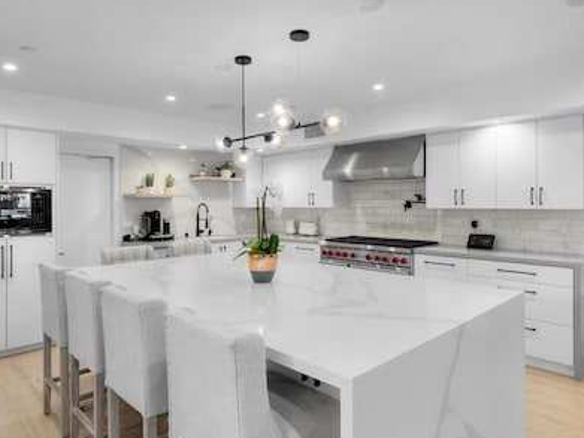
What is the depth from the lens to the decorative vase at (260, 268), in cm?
256.4
